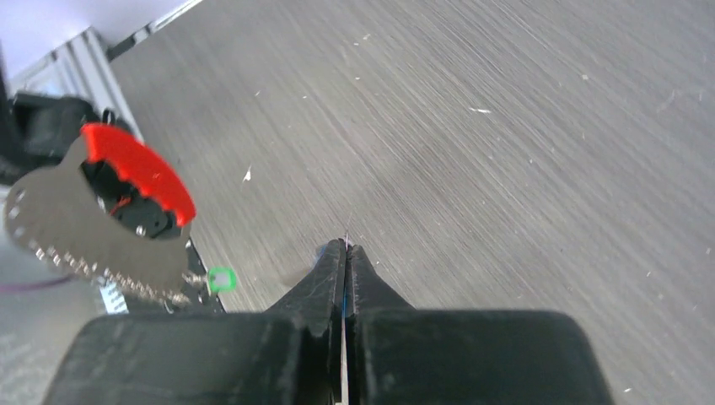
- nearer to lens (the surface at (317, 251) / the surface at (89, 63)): surface at (317, 251)
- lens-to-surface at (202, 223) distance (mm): 448
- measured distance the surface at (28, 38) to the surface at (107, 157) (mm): 565
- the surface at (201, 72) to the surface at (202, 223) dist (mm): 231
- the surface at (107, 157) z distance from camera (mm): 207
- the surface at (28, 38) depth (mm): 566
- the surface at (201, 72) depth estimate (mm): 526
